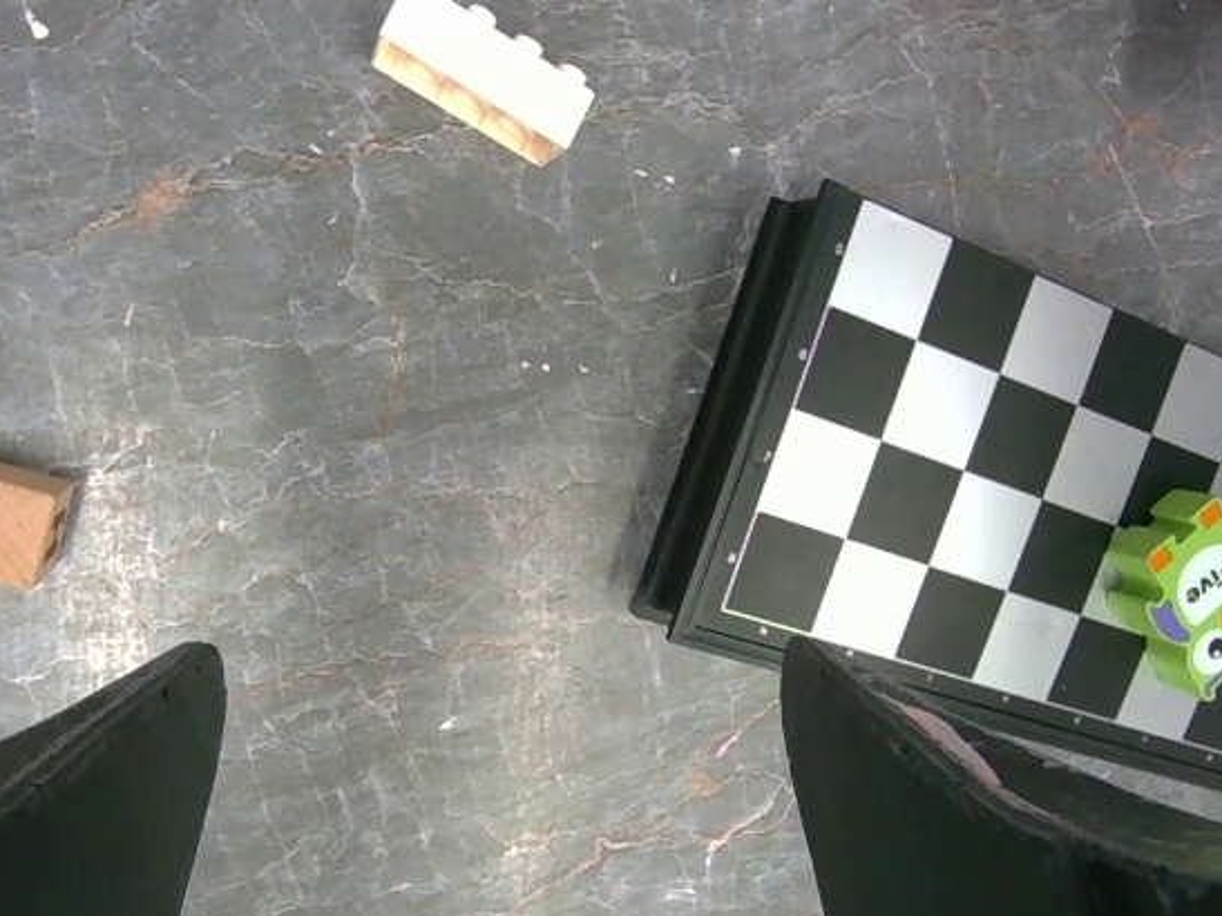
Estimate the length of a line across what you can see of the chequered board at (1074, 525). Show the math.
True size: about 15.0 cm
Opposite edges: (1011, 714), (1143, 322)
Size in the image = sqrt((1143 - 1011)^2 + (714 - 322)^2) = 414 px
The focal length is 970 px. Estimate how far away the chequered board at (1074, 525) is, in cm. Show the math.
Distance = focal length * true size / size in the image = 970 * 15.0 / 414 = 35.1 cm
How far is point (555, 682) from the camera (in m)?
0.358
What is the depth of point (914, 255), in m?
0.318
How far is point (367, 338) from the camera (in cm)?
32.0
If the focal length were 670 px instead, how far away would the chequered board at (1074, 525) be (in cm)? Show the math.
Distance = focal length * true size / size in the image = 670 * 15.0 / 414 = 24.3 cm
